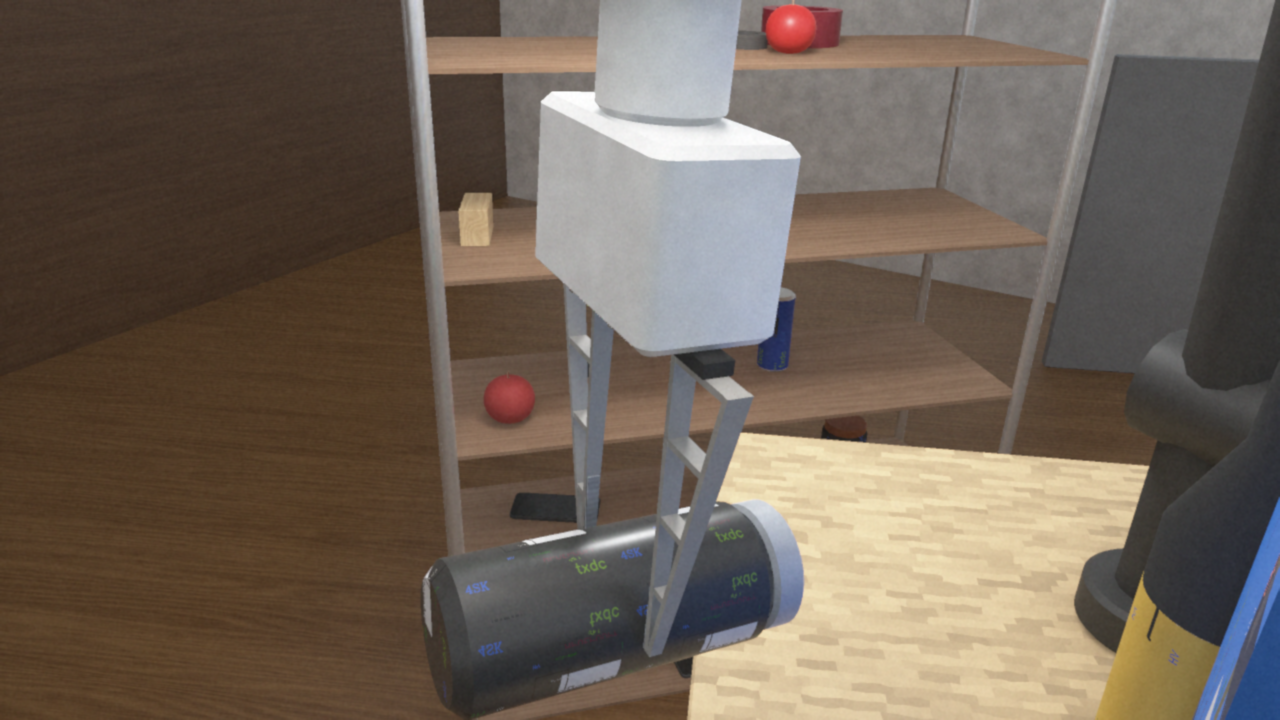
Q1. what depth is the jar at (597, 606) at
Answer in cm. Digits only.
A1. 33.5

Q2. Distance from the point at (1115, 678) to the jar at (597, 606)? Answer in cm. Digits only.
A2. 31.2

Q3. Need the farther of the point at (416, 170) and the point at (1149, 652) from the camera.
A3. point at (416, 170)

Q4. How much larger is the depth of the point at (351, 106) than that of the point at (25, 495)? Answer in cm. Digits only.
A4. 136.5

